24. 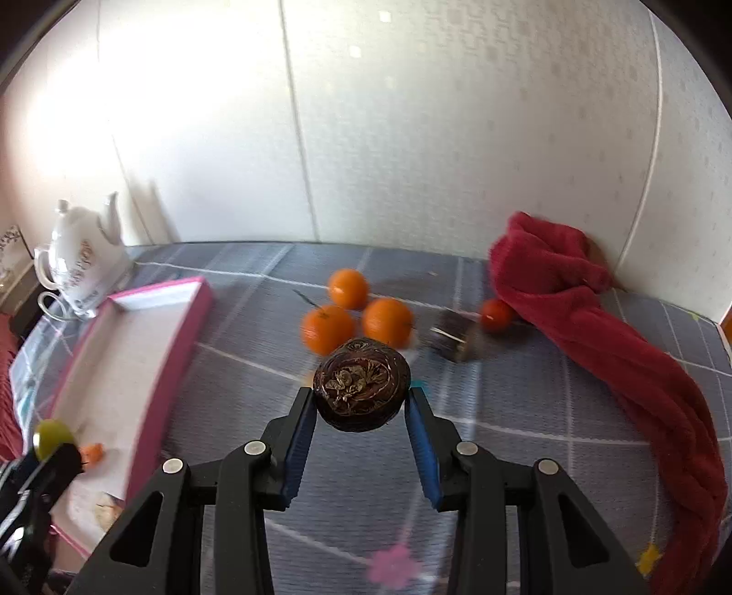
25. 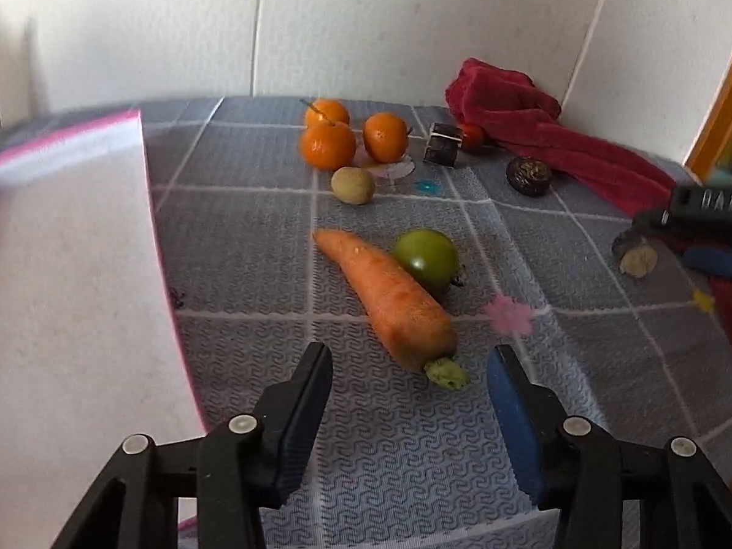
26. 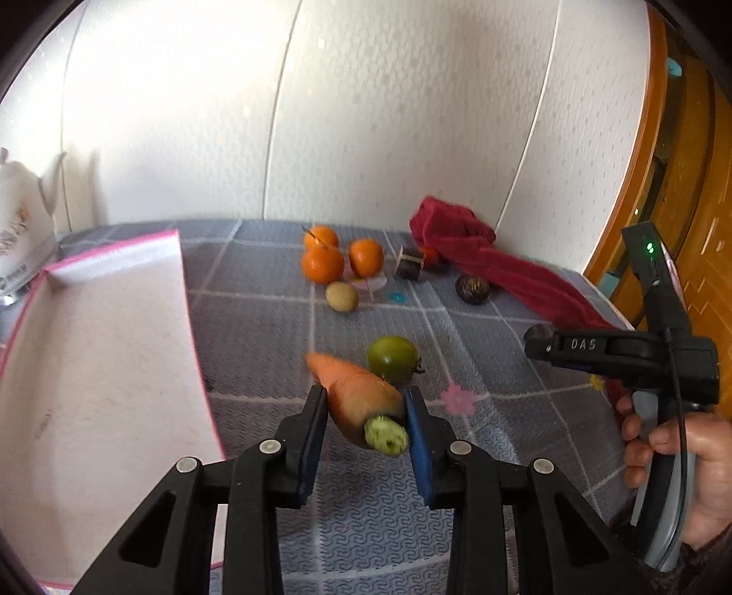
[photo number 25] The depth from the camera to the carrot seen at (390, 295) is 16.2 centimetres.
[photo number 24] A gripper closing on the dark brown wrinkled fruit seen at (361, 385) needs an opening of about 3.9 centimetres.
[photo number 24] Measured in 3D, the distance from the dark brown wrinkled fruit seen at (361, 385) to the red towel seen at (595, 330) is 18.7 centimetres.
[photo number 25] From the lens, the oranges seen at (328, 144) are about 25.7 centimetres away.
